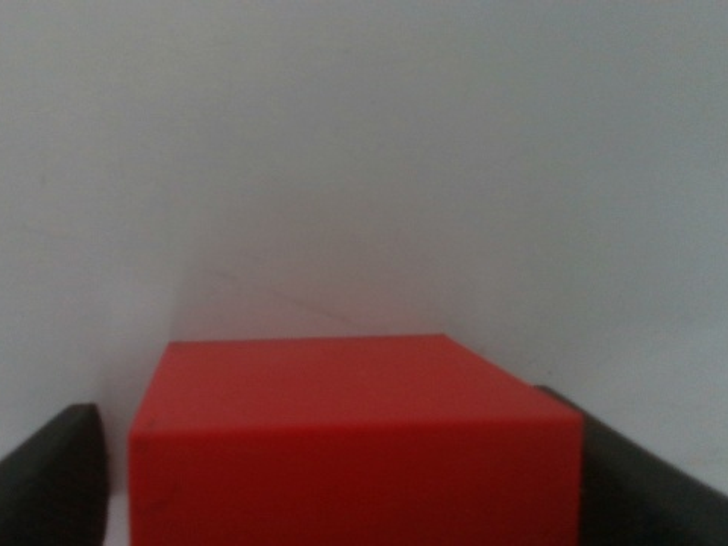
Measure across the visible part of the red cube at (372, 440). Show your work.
Actual span ~ 5.7 cm
Opposite edges: (131, 440), (580, 440)
Span in pixels = 580 - 131 = 449 px
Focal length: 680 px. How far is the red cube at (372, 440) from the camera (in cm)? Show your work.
Depth = focal length * actual span / span in pixels = 680 * 5.7 / 449 = 8.6 cm
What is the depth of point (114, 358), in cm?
12.3
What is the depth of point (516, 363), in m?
0.13
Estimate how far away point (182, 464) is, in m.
0.08
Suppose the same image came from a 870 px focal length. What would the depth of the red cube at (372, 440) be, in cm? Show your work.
Depth = focal length * actual span / span in pixels = 870 * 5.7 / 449 = 11.0 cm
